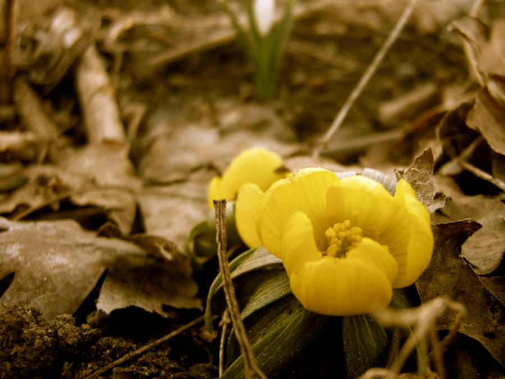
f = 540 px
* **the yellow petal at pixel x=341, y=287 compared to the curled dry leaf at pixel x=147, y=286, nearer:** yellow petal
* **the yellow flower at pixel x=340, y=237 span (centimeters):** 3.1
